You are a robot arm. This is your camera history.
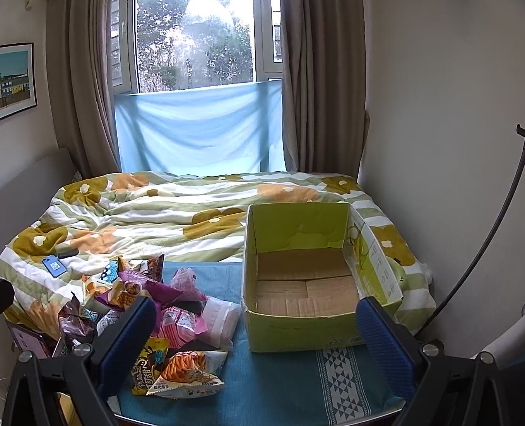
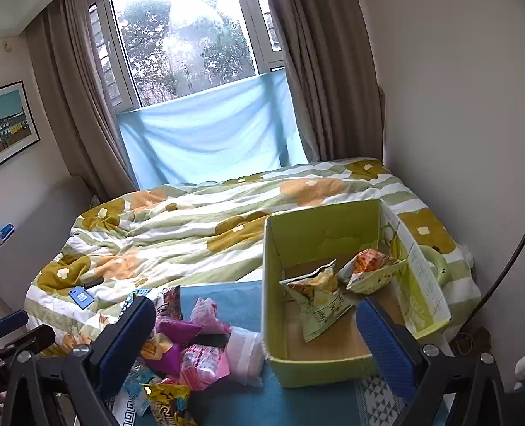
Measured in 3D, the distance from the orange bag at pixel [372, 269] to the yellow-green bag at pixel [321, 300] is four inches.
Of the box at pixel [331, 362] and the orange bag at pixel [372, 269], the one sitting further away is the orange bag.
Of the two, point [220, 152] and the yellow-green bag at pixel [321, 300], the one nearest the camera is the yellow-green bag at pixel [321, 300].
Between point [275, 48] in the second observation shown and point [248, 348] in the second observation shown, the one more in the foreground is point [248, 348] in the second observation shown.
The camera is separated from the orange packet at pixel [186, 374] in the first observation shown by ten inches.
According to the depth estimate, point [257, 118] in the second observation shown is fifty-nine inches from the camera.
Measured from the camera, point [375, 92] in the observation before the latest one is forty-nine inches away.
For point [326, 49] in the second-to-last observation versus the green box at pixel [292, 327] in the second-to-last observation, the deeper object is point [326, 49] in the second-to-last observation.
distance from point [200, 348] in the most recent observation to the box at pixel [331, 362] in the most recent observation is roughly nine inches
